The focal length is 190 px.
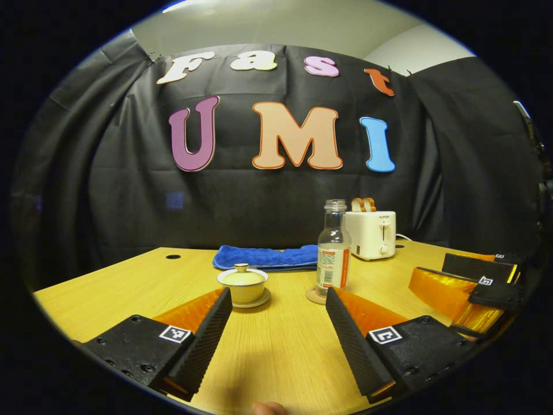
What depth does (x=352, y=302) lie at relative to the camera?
0.11m

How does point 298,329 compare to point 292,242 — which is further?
point 292,242

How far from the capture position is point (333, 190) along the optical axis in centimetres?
66.5

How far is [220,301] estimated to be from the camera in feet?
0.38

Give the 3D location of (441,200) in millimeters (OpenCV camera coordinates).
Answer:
(832, -49, 664)

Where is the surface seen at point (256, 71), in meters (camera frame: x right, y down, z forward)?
(-0.099, -0.669, 0.598)

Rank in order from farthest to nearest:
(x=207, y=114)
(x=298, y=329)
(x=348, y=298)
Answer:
(x=207, y=114) → (x=298, y=329) → (x=348, y=298)

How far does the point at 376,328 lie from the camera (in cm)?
6.8

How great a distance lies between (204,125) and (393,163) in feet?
2.47

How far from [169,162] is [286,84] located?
1.941ft

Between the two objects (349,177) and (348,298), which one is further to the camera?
(349,177)

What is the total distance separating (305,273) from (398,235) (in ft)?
1.74

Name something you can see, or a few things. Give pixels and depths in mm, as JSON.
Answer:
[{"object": "small cream lidded teacup", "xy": [242, 283], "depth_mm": 248}, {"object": "folded blue towel", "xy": [264, 257], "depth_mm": 467}]

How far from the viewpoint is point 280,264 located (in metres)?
0.44

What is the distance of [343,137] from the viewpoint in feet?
2.12

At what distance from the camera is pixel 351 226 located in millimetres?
581

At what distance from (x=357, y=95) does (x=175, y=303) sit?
1.02 m

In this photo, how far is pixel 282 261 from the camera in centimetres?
44.6
